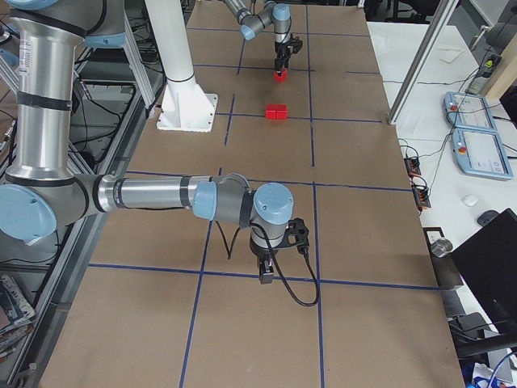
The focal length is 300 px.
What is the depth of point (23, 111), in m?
0.556
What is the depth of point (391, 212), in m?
1.160
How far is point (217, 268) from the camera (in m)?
1.033
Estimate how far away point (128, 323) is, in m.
0.932
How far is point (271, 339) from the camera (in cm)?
90.6
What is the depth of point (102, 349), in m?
0.890
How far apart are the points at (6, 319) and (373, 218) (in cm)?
180.7
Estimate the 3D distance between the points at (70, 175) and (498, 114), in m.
2.034
